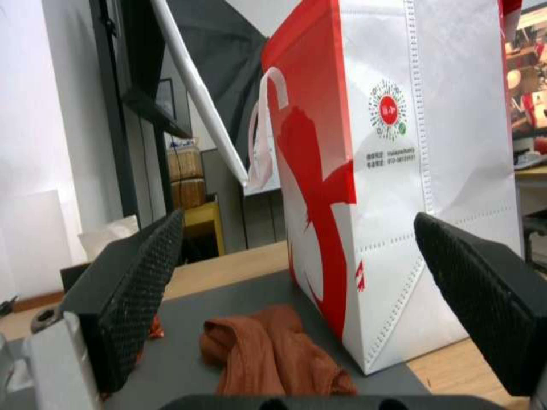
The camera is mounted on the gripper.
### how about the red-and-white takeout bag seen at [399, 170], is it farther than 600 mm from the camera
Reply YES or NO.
NO

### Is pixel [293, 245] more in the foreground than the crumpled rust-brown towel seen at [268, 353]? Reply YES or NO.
NO

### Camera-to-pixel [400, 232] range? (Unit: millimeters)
268

